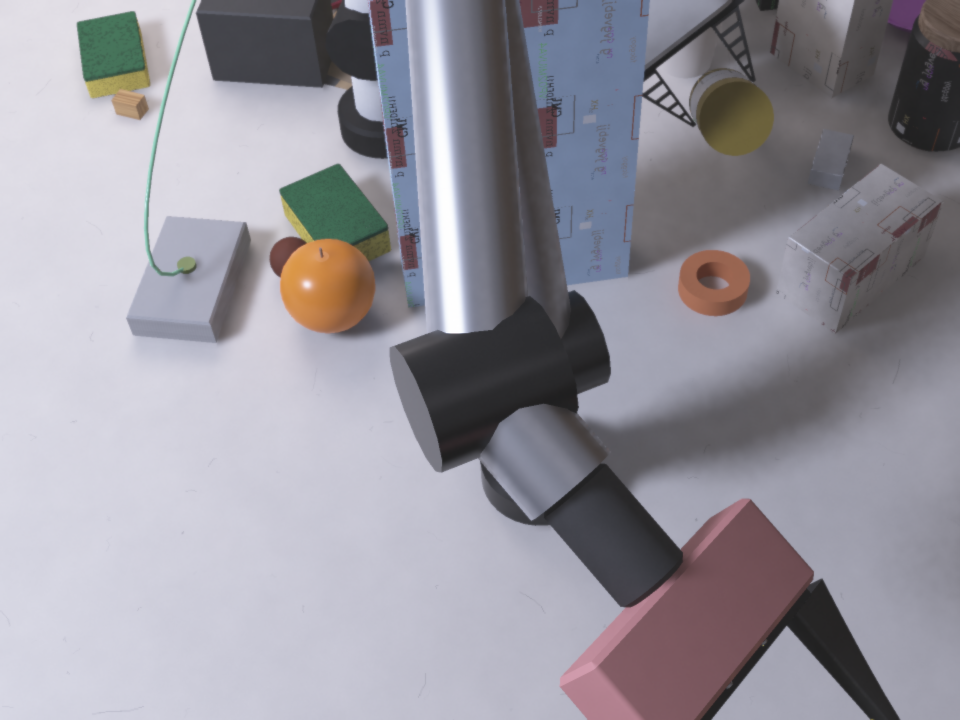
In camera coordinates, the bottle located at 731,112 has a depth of 3 ft.
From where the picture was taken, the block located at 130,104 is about 4 ft away.
